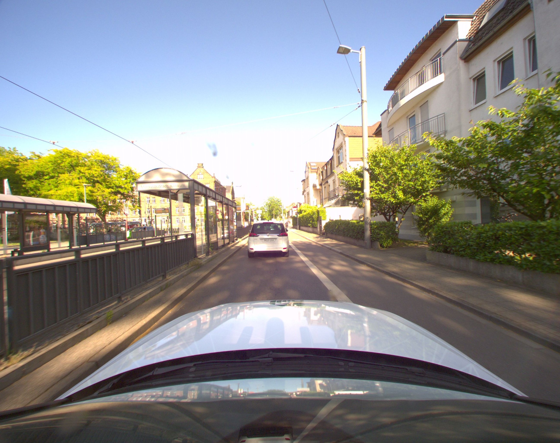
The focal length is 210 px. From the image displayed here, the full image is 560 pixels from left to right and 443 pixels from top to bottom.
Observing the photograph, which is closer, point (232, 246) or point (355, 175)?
point (355, 175)

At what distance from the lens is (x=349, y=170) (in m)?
10.2

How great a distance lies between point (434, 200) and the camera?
10.9 meters

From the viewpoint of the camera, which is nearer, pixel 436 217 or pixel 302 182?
pixel 436 217

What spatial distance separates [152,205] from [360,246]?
267 feet

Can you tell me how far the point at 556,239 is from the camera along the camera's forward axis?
3.54 meters

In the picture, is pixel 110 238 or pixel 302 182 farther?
pixel 302 182

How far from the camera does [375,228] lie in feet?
31.8

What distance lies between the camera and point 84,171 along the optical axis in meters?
27.7

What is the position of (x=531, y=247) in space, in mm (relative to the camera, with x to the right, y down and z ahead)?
(4610, 497, 3897)

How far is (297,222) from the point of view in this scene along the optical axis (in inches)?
1583

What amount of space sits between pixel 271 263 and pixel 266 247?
98cm

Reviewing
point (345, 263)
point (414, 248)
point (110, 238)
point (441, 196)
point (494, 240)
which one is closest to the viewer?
point (494, 240)

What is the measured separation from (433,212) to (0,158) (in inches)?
2082

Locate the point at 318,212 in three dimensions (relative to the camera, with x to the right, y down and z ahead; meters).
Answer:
(3.49, -0.73, 21.26)

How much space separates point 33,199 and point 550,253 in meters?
19.3

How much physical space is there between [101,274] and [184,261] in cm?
300

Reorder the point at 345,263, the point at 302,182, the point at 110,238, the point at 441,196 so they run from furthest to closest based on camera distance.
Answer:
the point at 302,182, the point at 110,238, the point at 441,196, the point at 345,263

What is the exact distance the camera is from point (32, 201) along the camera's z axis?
10836 mm

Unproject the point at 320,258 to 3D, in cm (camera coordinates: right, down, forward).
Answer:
(147, 155, 856)

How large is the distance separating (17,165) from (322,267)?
144 ft

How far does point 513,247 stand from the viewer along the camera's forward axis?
418 cm

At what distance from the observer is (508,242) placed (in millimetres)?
4311
